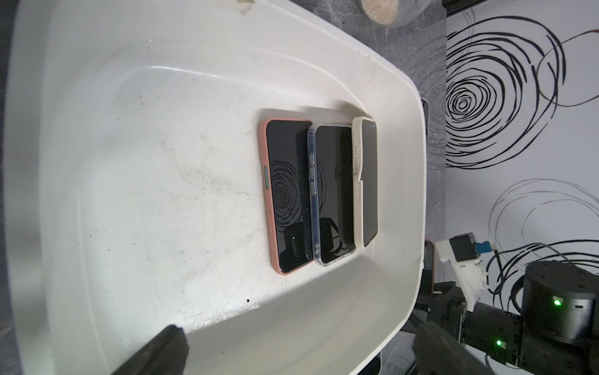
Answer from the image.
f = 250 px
Question: How far does the point at (155, 208) lie from the point of view of this shot?
1) 18.1 centimetres
2) 29.7 centimetres
3) 80.2 centimetres
4) 48.8 centimetres
Answer: 1)

Question: How far does the point at (441, 56) lie from the point of view of this shot?
1) 55.5 centimetres
2) 30.6 centimetres
Answer: 1)

Question: How far does the point at (149, 358) lie from the point of view of this shot?
1) 3.8 centimetres
2) 7.6 centimetres
Answer: 2)

Question: How far does the point at (336, 124) lie from the point of view of this shot?
1) 54.4 centimetres
2) 28.3 centimetres
Answer: 2)

Question: How far does the point at (35, 120) lie from the point of view of this shot?
1) 5.0 centimetres
2) 8.8 centimetres
Answer: 2)

Question: How far does the point at (406, 134) lie from the point of view of this shot?
1) 20.6 centimetres
2) 13.0 centimetres
3) 32.6 centimetres
4) 51.5 centimetres
Answer: 3)

Question: How far off is the point at (35, 120) from the point at (155, 208)?
1) 4.6 centimetres
2) 10.1 centimetres
Answer: 2)

